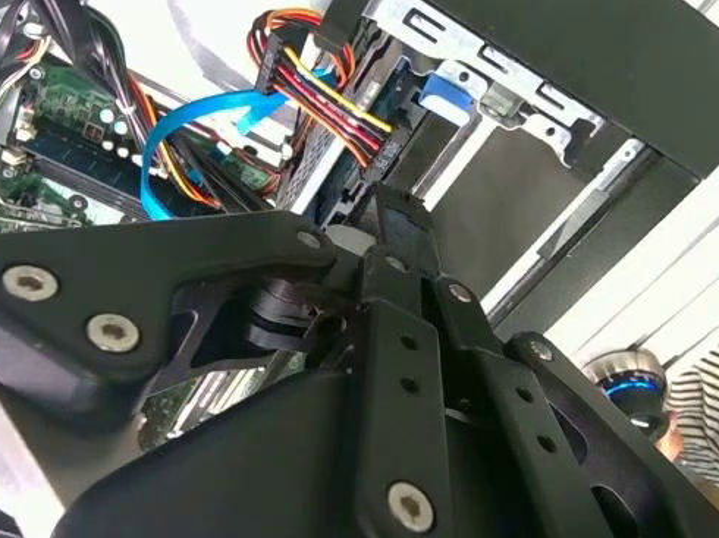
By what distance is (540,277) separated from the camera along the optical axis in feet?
0.699

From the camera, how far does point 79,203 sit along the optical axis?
0.374 meters

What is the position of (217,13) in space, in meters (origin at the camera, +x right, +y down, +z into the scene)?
(-0.080, -0.144, 0.321)

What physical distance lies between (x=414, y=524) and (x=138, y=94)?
26.7cm

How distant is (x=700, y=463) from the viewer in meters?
0.819

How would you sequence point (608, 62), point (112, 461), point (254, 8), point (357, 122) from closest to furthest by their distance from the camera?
point (112, 461) < point (608, 62) < point (357, 122) < point (254, 8)

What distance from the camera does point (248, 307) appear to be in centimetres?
10.8

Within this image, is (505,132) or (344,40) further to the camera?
(505,132)

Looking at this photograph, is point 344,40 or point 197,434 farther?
point 344,40

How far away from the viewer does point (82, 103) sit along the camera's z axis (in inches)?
13.13

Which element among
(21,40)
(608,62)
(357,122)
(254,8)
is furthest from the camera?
(254,8)

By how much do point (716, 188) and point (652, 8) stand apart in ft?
0.947

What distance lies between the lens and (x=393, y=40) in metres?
0.211

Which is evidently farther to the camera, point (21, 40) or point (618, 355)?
point (618, 355)

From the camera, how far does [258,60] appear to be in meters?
0.196

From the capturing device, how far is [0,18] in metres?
0.251

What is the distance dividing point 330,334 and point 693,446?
86.3cm

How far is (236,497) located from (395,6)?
14.0 cm

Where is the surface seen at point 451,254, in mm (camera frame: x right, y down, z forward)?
(51, -8, 325)

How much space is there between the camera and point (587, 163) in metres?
0.190

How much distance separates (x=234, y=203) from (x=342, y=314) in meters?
0.204

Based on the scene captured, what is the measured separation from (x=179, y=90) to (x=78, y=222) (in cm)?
11.2

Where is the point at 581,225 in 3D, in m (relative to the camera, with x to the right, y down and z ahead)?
(0.077, -0.015, 0.203)
